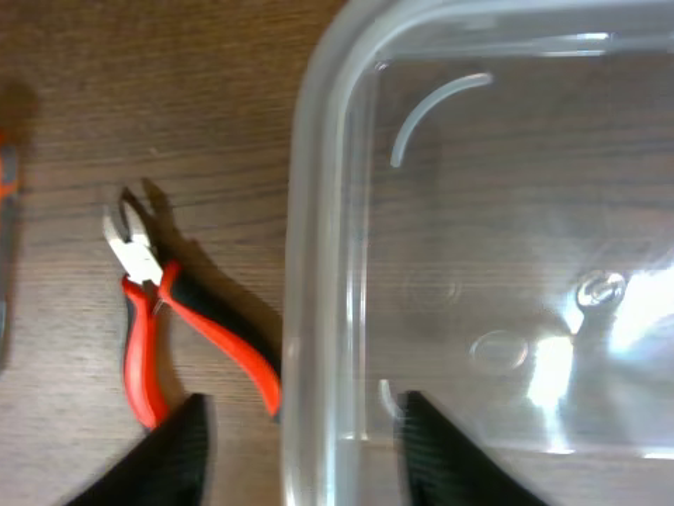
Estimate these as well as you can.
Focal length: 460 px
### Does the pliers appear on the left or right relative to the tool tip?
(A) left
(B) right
(A) left

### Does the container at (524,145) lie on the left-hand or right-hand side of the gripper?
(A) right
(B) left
(A) right

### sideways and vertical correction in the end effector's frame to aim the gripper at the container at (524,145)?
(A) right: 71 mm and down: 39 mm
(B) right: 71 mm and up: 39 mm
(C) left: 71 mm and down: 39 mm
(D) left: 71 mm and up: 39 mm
(B) right: 71 mm and up: 39 mm

